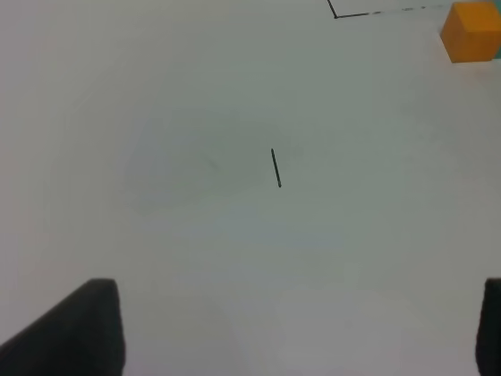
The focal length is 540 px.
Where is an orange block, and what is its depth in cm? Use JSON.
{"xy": [474, 31], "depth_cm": 49.4}
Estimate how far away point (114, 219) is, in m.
0.40
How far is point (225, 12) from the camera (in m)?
0.54
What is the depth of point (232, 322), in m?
0.36
